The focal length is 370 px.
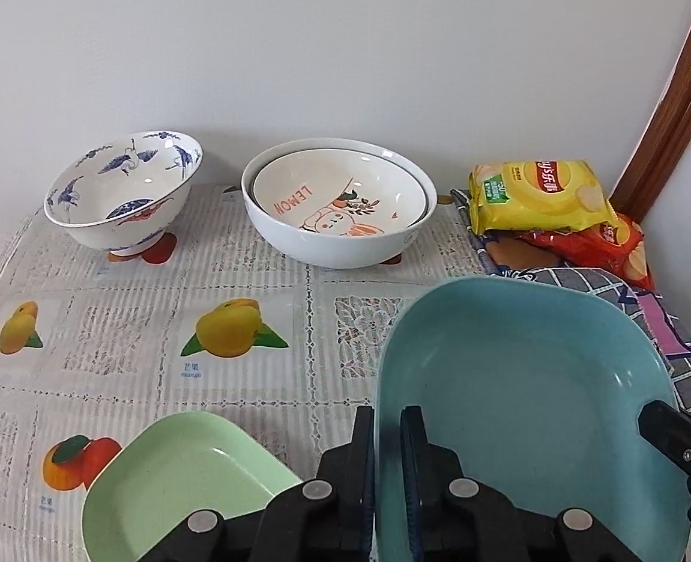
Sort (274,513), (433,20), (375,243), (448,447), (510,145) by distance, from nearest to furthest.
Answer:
(274,513) < (448,447) < (375,243) < (433,20) < (510,145)

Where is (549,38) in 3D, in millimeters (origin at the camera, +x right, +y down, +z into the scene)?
(250, -331, 354)

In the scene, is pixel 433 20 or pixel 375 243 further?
pixel 433 20

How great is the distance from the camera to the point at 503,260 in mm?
398

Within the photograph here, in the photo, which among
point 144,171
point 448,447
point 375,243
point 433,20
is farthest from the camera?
point 144,171

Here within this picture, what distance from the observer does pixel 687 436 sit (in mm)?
86

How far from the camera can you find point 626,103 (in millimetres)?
414

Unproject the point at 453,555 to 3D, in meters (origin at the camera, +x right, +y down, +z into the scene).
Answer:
(0.020, 0.054, 0.056)

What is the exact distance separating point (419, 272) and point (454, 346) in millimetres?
252

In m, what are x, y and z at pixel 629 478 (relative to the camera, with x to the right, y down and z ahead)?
(0.122, 0.083, 0.108)

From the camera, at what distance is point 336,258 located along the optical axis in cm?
32.6

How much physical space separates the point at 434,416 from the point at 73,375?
0.297m

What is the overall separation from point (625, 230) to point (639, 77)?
272 millimetres

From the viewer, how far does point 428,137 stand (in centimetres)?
46.3

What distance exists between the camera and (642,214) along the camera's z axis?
508mm

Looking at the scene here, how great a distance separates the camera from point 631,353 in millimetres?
130

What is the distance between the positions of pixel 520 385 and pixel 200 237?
0.349 m

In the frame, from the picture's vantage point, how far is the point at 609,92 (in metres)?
0.404

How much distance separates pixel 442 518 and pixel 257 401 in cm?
21.9

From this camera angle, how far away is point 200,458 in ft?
0.698

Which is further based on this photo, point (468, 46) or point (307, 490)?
point (468, 46)

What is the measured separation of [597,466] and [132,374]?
0.316 m
